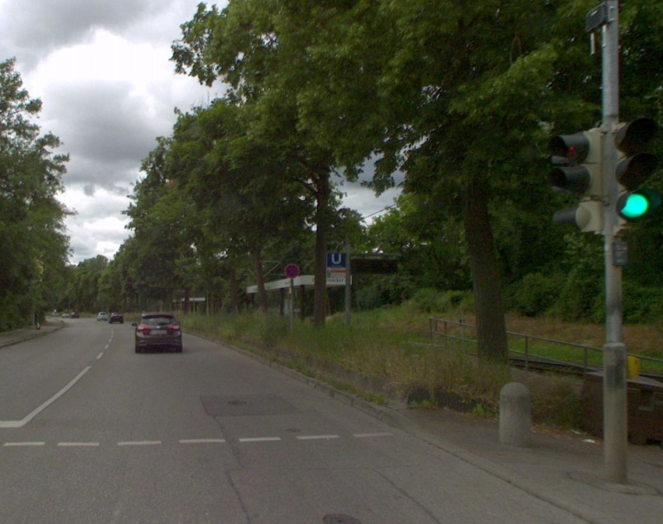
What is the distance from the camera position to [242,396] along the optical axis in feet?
36.3

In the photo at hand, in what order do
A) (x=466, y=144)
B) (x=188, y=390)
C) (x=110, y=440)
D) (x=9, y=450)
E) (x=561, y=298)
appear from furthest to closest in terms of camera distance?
(x=561, y=298)
(x=188, y=390)
(x=466, y=144)
(x=110, y=440)
(x=9, y=450)

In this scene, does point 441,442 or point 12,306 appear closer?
point 441,442

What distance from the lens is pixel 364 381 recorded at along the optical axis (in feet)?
36.0

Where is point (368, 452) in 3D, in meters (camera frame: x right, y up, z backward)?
(0.33, -2.00, -6.72)

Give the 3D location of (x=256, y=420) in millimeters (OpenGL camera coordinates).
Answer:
(-1080, -2193, -8483)

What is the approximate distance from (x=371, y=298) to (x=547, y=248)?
23.2 m

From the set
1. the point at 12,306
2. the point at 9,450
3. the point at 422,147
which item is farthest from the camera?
the point at 12,306

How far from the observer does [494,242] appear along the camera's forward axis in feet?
39.3

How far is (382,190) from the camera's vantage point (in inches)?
524

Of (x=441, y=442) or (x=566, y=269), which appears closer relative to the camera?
(x=441, y=442)

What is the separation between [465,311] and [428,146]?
108 ft

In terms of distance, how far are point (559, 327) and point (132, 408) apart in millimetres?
25973

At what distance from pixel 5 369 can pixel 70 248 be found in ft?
179

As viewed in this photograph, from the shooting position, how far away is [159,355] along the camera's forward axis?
20443 millimetres

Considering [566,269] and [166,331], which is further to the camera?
[566,269]

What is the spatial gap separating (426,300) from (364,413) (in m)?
40.1

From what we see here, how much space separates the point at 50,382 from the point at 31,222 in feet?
99.3

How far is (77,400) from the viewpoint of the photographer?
10002 mm

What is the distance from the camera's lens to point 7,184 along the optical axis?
1345 inches

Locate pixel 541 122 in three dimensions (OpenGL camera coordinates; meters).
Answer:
(2.07, 1.43, -7.48)

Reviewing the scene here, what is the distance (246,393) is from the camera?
11.4m

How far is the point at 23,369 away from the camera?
15684 mm
